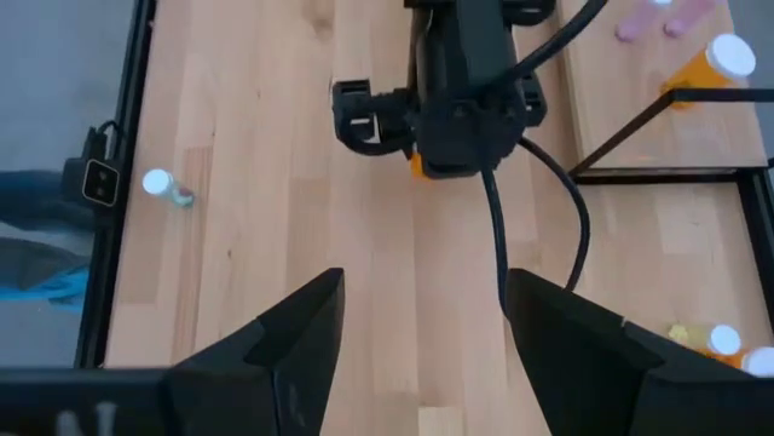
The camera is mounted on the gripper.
From where this photo was taken, how far away is the white cap @ 729,52 (centimeters)? Number only. 36.5
How should I move, left or right, to get my gripper in line with the white cap @ 729,52? right
Tell me whether the hand should shift up or down, as the wrist camera sees it, to point at the white cap @ 729,52. up
